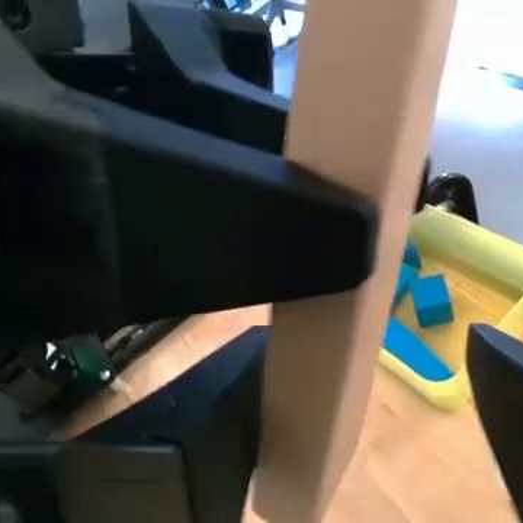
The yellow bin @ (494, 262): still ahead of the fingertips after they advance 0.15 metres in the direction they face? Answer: yes
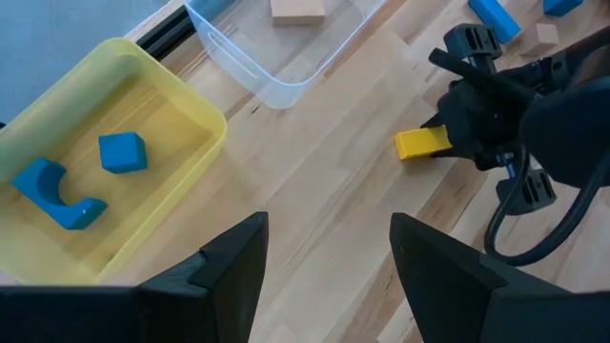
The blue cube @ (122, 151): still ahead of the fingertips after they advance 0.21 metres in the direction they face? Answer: no
